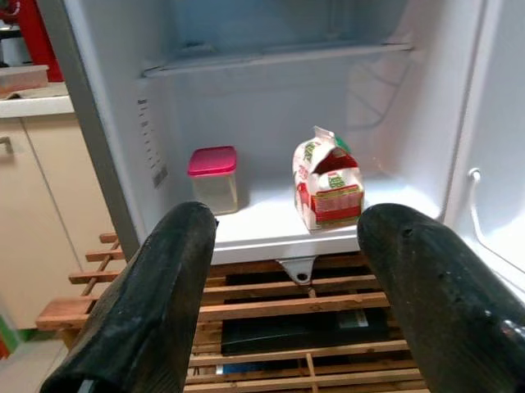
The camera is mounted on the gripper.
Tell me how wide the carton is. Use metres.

0.077 m.

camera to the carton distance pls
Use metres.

0.354 m.

